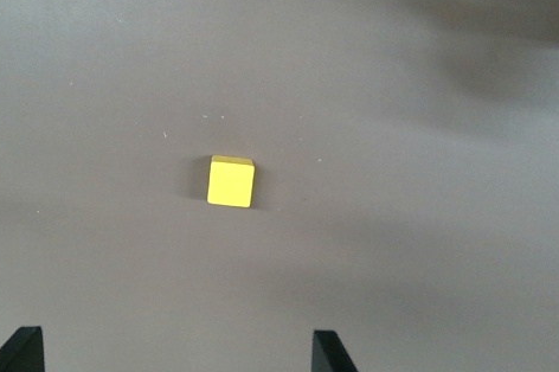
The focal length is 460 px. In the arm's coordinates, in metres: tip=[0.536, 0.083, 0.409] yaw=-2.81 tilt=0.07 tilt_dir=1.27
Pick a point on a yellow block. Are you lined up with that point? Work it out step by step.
Yellow block: pixel (231, 173)
Going straight down, the gripper lands at: (212, 172)
Offset right in the image ≈ 0.022 m
Offset up in the image ≈ -0.001 m
Image right, in the arm's axes = (cos(yaw), sin(yaw)) = (cos(-2.81), sin(-2.81)) = (-0.946, -0.326)
Image up, in the arm's axes = (-sin(yaw), cos(yaw)) = (0.326, -0.946)
Move = offset right * image right + offset up * image up = 0.022 * (-0.946, -0.326) + (-0.001) * (0.326, -0.946) = (-0.021, -0.006) m
New position = tip + move = (0.536, 0.083) + (-0.021, -0.006) = (0.515, 0.077) m
Distance to move = sqrt((-0.021)^2 + (-0.006)^2) = 0.022 m
Lined up (within 0.02 m)? 0.022 >= 0.02, so no
